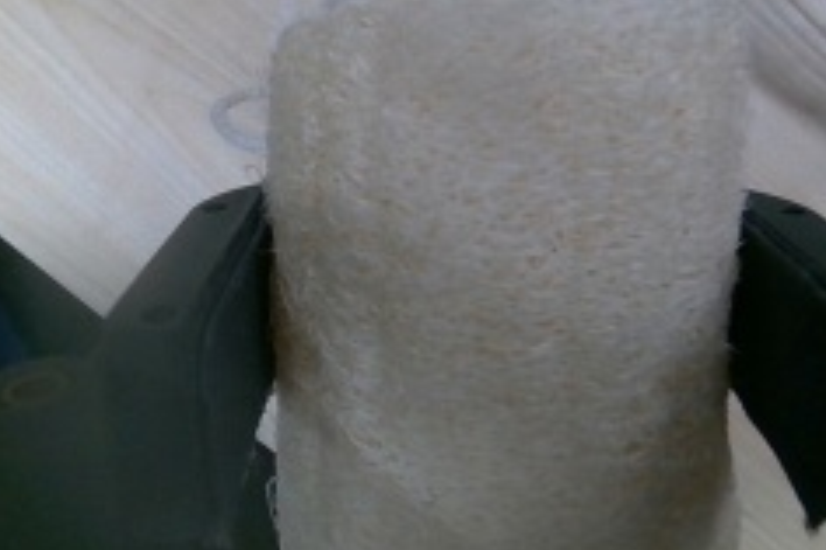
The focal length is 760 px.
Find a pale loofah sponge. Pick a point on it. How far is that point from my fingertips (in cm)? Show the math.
Where the fingertips would meet: at (486, 236), depth ≈ 11.2 cm
Pale loofah sponge: at (502, 282), depth ≈ 7.8 cm
Ahead = object depth − fingertip depth = 7.8 − 11.2 = -3.4 cm
Right of the fingertips ≈ -0.1 cm
Down from the fingertips ≈ 0.3 cm
Distance = √(ahead² + right² + down²) = √((-3.4)² + (-0.1)² + 0.3²) = 3.4 cm
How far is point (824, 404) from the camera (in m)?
0.07
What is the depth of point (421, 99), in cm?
7.6
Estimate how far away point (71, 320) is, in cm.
30.4
